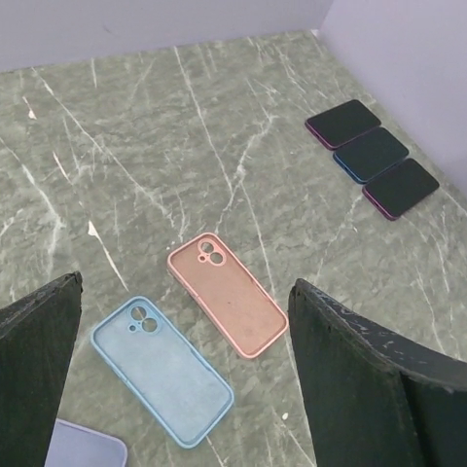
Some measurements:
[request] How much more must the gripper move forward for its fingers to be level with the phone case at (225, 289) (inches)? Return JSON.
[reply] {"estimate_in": 7.3}
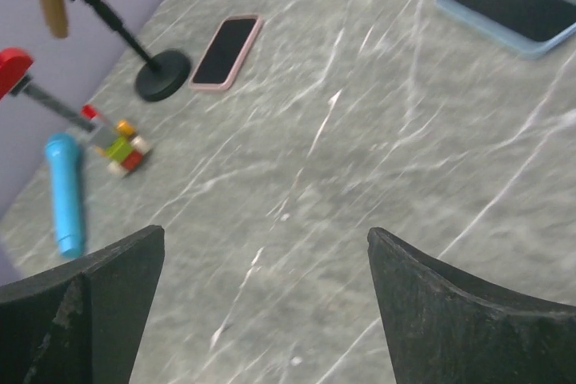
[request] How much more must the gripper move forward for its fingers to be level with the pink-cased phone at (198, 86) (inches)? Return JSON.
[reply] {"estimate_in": 15.1}
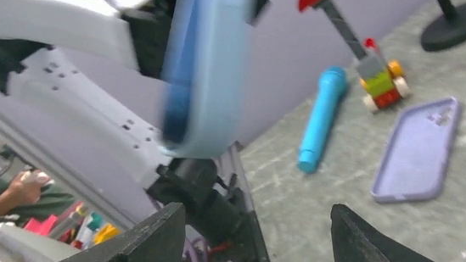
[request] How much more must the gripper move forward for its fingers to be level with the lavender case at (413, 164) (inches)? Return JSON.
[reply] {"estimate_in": 7.2}
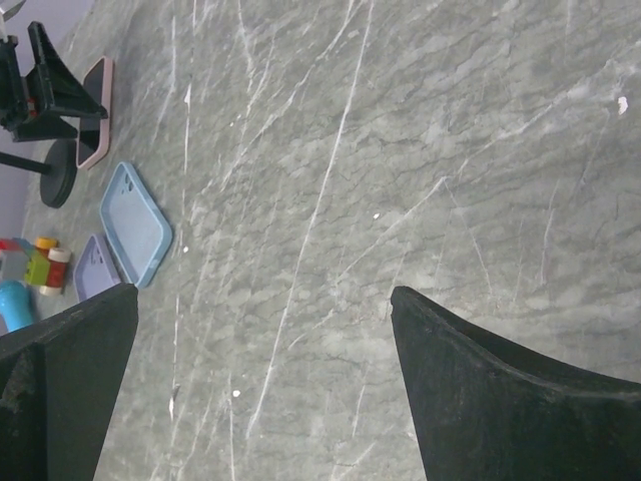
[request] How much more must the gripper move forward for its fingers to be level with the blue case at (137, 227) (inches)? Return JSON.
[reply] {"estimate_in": 9.0}
